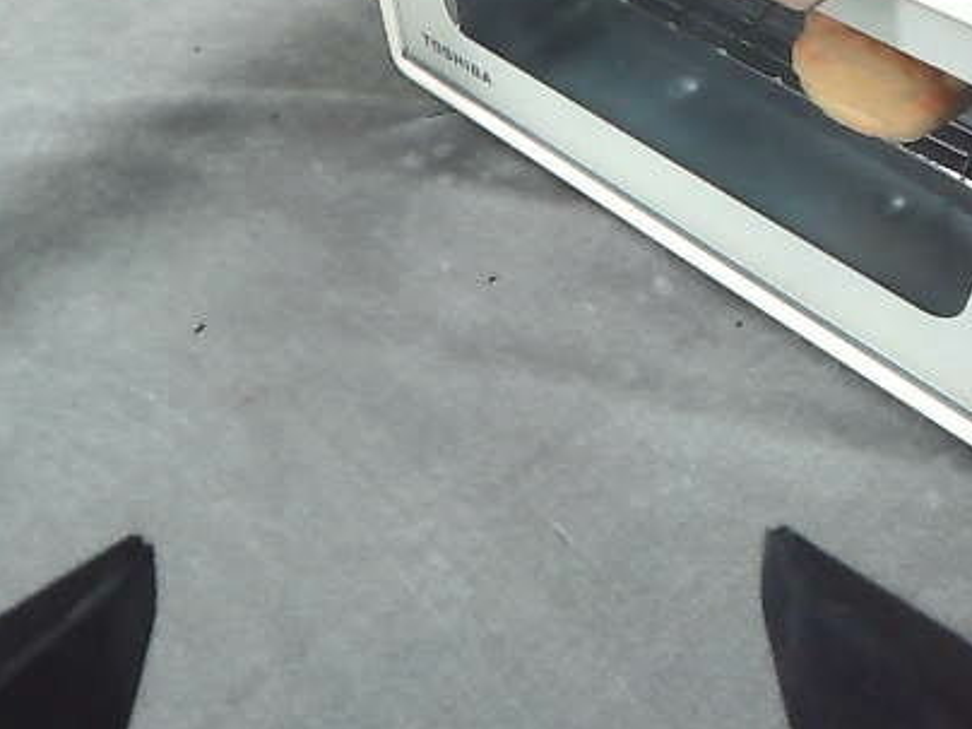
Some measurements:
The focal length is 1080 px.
Seen from the wrist camera, the bread sits off the gripper axis vertically, at 16 millimeters up.
Centering the tool tip on the bread calls for a sideways translation of 121 millimeters right.
The forward offset of the bread from the gripper's fingertips along the approach axis is 209 millimeters.
